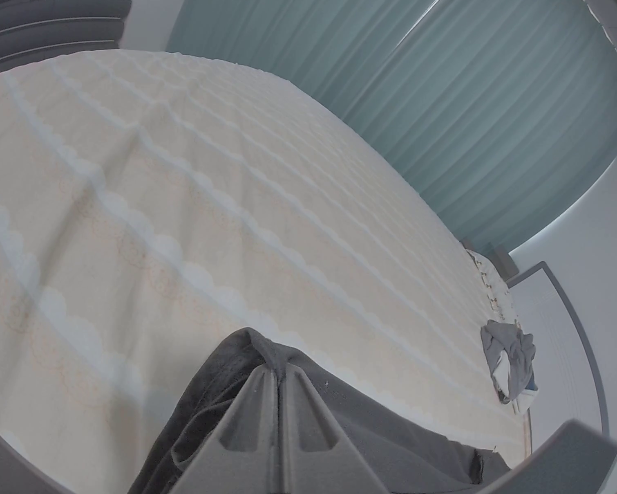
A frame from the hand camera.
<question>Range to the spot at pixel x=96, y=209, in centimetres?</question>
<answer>roughly 10 cm</answer>
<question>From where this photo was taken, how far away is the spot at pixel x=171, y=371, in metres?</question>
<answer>roughly 0.09 m</answer>
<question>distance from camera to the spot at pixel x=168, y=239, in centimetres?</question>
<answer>roughly 13 cm</answer>
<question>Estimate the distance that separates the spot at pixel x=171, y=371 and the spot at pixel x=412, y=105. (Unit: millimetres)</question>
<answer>roughly 1615 mm</answer>
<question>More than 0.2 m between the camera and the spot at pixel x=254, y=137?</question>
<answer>yes</answer>
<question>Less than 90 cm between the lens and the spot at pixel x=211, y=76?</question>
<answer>yes</answer>
